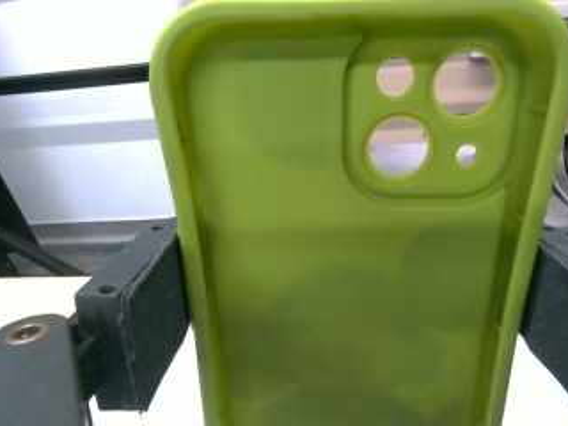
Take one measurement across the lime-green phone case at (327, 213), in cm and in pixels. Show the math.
Real size ≈ 6.8 cm
Edges: (178, 213), (542, 213)
Apparent size = 542 - 178 = 364 px
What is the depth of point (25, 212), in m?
1.580
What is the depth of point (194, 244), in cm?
7.5
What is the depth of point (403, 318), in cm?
8.8
